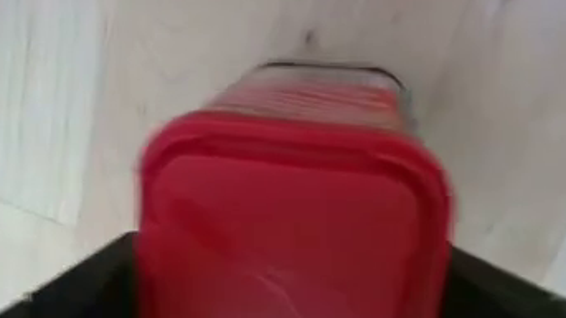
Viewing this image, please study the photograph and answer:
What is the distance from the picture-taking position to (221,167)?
0.073 meters

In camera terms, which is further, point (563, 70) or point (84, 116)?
point (84, 116)

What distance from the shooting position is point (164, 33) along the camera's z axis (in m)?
0.154

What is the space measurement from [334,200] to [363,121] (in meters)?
0.014

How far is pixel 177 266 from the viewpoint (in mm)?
79

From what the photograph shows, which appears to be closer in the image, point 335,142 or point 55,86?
point 335,142

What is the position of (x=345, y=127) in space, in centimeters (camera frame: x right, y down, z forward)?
(0.8, -0.4, 7.4)

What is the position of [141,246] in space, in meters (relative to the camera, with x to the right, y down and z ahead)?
(-0.022, 0.013, 0.080)

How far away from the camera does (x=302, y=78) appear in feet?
0.429

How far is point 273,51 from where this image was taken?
0.491ft

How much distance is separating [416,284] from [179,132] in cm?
3.9

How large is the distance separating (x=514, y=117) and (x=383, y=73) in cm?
3.5

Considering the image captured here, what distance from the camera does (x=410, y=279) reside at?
0.076 meters

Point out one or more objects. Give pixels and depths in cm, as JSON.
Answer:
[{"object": "red lid", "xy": [289, 249], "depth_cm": 7.6}]

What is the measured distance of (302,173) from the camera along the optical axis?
0.072m

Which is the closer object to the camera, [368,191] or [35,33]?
[368,191]

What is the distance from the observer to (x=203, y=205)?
7.5 centimetres

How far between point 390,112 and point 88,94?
0.105 metres
